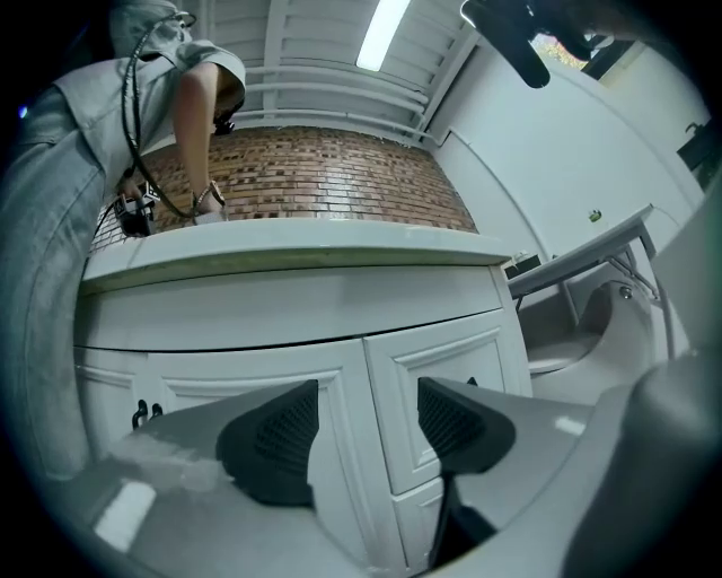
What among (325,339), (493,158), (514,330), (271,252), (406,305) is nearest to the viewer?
(271,252)

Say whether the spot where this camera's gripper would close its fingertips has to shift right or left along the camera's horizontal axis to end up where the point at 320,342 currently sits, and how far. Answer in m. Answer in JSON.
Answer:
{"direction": "left", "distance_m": 0.056}

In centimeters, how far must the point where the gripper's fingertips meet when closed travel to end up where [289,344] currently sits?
11.2

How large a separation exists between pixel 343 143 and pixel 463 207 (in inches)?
43.77

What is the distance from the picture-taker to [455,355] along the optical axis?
23.1cm

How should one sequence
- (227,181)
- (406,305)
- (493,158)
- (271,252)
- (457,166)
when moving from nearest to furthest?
(271,252)
(406,305)
(227,181)
(493,158)
(457,166)

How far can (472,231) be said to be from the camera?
1.134 meters

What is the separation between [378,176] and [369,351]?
48.02 inches

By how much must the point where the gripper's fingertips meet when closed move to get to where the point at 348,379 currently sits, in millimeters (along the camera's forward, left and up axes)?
(70, 25, -48)

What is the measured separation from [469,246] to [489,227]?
1253mm

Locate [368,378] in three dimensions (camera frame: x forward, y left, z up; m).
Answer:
(0.186, -0.006, -0.103)

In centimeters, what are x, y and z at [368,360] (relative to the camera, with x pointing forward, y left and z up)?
(19.2, -0.6, -8.2)

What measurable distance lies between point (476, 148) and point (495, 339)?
1.715 metres

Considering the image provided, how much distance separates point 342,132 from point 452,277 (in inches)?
66.91

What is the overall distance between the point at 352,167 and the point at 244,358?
4.122 ft

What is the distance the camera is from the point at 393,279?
228 mm

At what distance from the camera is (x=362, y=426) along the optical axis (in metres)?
0.169

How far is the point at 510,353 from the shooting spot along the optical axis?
25.8 centimetres

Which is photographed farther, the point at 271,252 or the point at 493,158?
the point at 493,158

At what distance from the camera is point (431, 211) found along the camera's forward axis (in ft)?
3.502

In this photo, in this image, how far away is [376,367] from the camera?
192 mm

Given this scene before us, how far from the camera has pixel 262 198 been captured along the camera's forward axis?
0.750 meters

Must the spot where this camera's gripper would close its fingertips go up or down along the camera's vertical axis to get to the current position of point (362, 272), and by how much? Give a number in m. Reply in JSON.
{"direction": "up", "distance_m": 0.077}

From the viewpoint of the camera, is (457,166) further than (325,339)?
Yes

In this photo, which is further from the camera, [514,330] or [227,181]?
[227,181]

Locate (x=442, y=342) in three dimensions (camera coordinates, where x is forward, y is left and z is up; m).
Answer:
(0.223, -0.113, -0.073)

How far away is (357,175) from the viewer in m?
0.993
